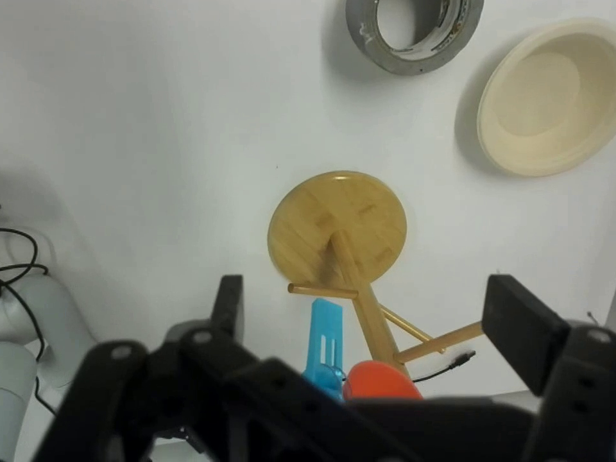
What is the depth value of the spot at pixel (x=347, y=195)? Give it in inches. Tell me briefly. The spot at pixel (x=347, y=195) appears at a camera distance of 21.4 inches.
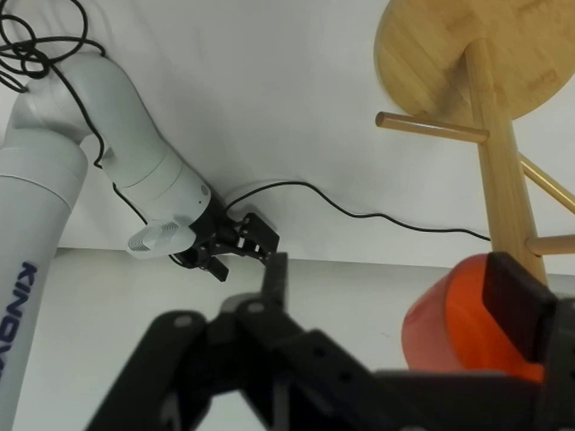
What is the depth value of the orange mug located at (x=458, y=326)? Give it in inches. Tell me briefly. The orange mug located at (x=458, y=326) appears at a camera distance of 6.9 inches.
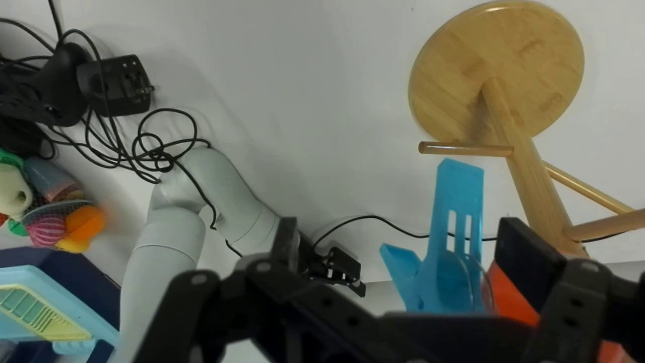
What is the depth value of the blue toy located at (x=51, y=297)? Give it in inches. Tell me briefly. The blue toy located at (x=51, y=297) appears at a camera distance of 25.9 inches.
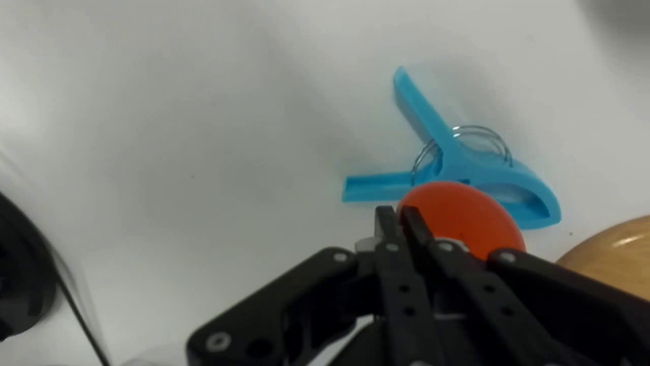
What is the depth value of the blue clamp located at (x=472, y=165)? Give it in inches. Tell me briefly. The blue clamp located at (x=472, y=165) appears at a camera distance of 8.5 inches.
